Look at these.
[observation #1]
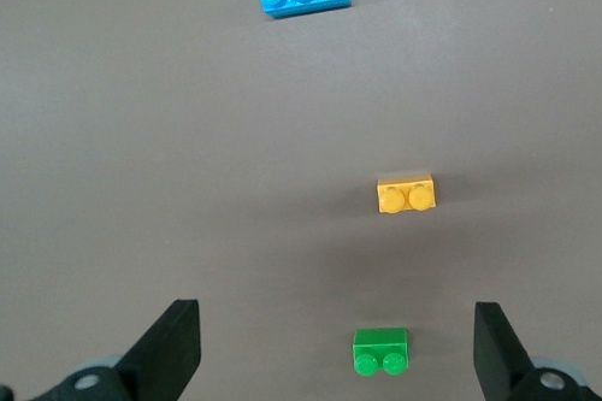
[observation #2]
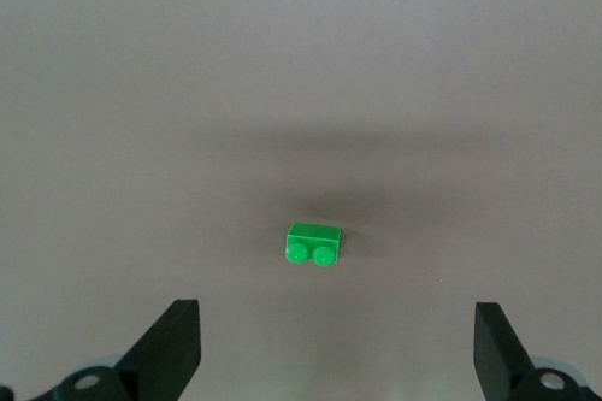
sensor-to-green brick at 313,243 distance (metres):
0.56
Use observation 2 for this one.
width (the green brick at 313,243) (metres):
0.06
